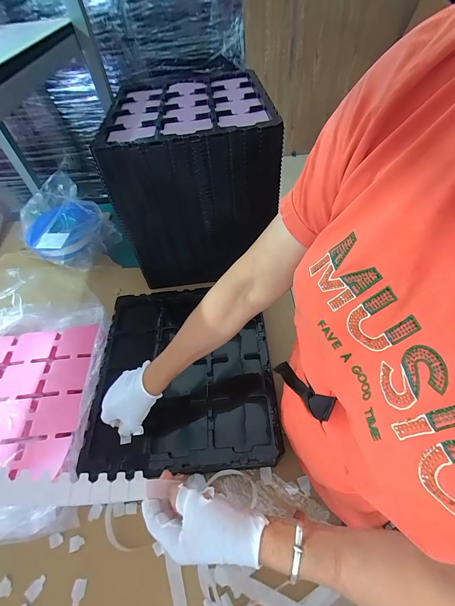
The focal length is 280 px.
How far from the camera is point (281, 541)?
28.1 cm

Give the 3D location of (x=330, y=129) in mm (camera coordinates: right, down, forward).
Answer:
(90, -152, 245)

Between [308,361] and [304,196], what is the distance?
0.566ft

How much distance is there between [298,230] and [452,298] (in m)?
0.155

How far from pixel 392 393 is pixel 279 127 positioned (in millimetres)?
476

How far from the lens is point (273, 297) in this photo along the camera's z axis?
1.230 feet

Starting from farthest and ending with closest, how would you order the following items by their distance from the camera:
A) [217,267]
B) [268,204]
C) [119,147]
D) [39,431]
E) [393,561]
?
1. [217,267]
2. [268,204]
3. [39,431]
4. [119,147]
5. [393,561]

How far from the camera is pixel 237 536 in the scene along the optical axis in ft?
0.931

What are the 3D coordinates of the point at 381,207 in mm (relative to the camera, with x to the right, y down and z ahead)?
(109, -68, 199)

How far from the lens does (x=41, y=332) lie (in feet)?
2.198

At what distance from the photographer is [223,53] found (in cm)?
78.4

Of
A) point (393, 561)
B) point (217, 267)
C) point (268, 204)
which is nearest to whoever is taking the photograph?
point (393, 561)

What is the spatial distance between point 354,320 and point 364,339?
17 mm

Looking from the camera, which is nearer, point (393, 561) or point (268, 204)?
point (393, 561)

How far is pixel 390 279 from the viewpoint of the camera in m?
0.195

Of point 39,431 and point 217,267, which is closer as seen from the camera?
point 39,431

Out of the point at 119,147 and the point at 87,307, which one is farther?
the point at 87,307

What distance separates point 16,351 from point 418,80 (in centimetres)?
80.5

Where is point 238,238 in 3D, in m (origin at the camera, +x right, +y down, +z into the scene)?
(0.029, -0.164, 0.713)

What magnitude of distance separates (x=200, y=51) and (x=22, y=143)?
2.075ft

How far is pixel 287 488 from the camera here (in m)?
0.455

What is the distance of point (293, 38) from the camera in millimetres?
2056

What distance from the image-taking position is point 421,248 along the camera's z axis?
0.574ft
